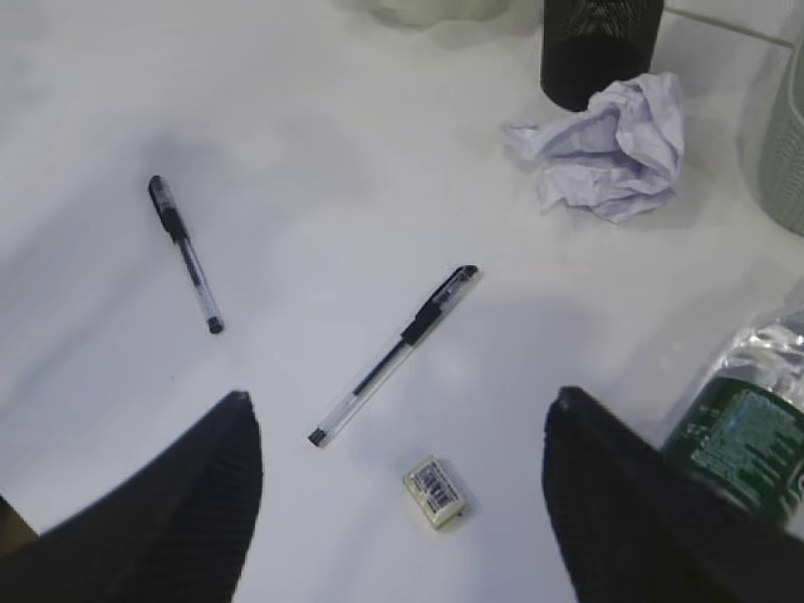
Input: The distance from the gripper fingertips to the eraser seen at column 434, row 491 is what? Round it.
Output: 0.23 metres.
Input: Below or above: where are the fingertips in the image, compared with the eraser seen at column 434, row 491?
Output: Above.
